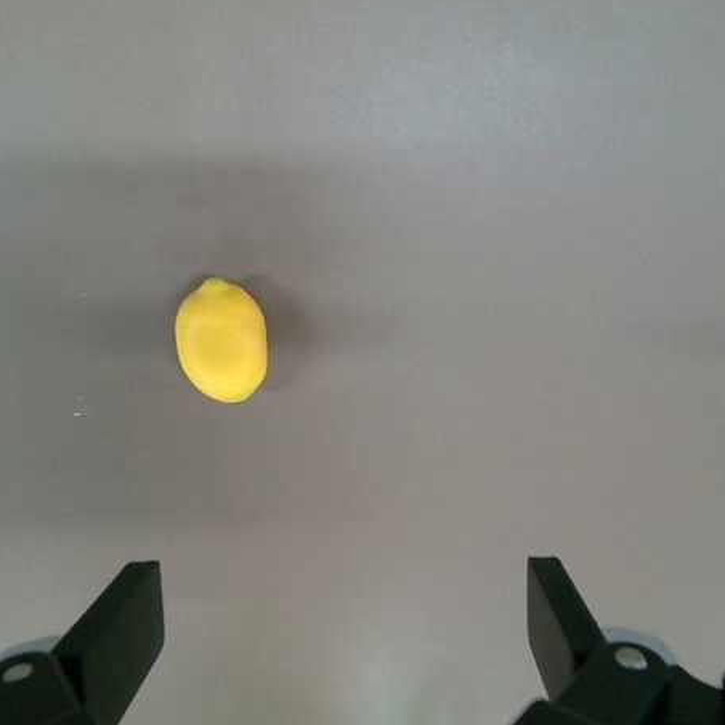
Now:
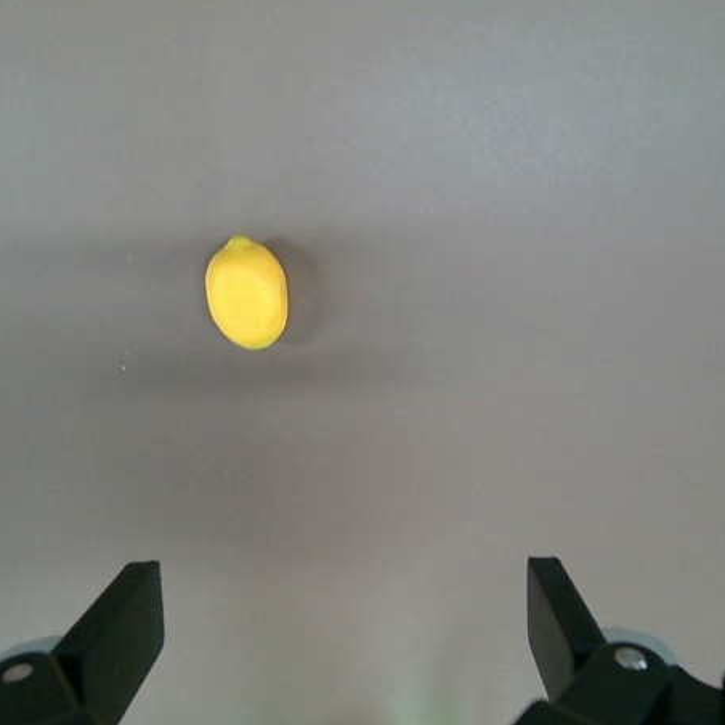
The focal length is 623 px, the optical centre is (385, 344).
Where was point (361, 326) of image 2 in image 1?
[347, 372]
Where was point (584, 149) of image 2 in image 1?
[595, 191]
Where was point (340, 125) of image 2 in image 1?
[330, 154]
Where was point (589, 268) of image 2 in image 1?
[592, 316]
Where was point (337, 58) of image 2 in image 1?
[329, 79]
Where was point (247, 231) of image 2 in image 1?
[222, 269]
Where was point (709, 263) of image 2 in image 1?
[714, 313]
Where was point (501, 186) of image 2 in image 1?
[504, 228]
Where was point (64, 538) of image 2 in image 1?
[10, 593]
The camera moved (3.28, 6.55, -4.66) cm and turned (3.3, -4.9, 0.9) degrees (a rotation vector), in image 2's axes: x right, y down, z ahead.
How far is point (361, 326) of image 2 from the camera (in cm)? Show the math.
Same point in image 1: (347, 372)
Lens distortion: small
With the camera's turn undone = (347, 372) rotated by (-3.3, 4.9, -0.9) degrees = (401, 408)
Parallax in y = 408 - 326 = 82 px
Pixels from centre = 408 - 344 = 64 px
Depth = (focal length * move down - pixels from centre * move ahead) / parallax = (623 * 6.55 - 64 * (-4.66)) / 82 = (4080.65 - (-298.24)) / 82 = 4378.89 / 82 = 53.4 cm
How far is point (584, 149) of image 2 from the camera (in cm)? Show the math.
Same point in image 1: (595, 191)
Lens distortion: small
With the camera's turn undone = (595, 191) rotated by (-3.3, 4.9, -0.9) degrees = (651, 220)
Parallax in y = 220 - 149 = 71 px
Pixels from centre = 220 - 344 = -124 px
Depth = (focal length * move down - pixels from centre * move ahead) / parallax = (623 * 6.55 - (-124) * (-4.66)) / 71 = (4080.65 - 577.84) / 71 = 3502.81 / 71 = 49.3 cm
